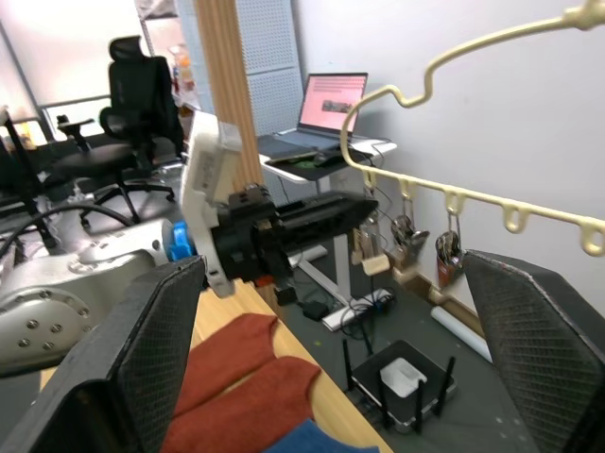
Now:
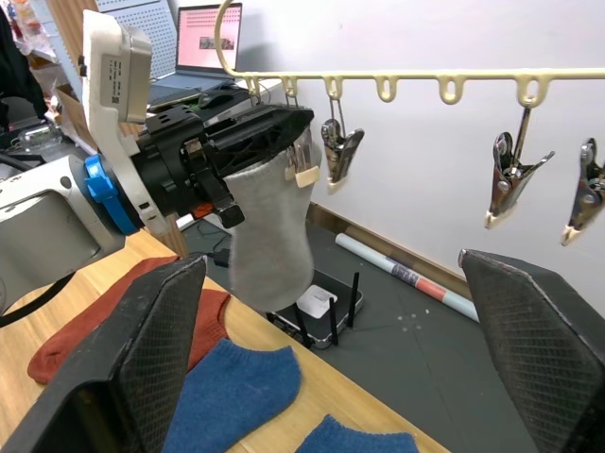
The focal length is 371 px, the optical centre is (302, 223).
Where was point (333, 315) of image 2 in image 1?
[419, 398]
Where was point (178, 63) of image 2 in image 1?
[300, 121]
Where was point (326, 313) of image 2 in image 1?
[412, 394]
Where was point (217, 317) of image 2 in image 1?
[306, 393]
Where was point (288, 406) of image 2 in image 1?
out of view
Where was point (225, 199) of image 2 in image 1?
moved
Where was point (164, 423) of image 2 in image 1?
on the gripper
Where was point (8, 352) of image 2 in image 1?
hidden
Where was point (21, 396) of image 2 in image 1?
hidden
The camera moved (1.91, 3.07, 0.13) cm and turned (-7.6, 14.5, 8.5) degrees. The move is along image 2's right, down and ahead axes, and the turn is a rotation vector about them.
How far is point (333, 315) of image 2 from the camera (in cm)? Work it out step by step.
Same point in image 1: (419, 398)
Lens distortion: small
With the camera's turn undone = (419, 398) rotated by (7.6, -14.5, -8.5) degrees = (337, 324)
Disparity in y = 324 - 315 = 9 px, too small to triangulate
Depth ≈ 105.3 cm
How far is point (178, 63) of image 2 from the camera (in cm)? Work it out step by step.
Same point in image 1: (300, 121)
Lens distortion: small
With the camera's turn undone = (300, 121) rotated by (7.6, -14.5, -8.5) degrees = (181, 69)
Disparity in y = 69 - 63 = 6 px, too small to triangulate
Depth ≈ 141.6 cm
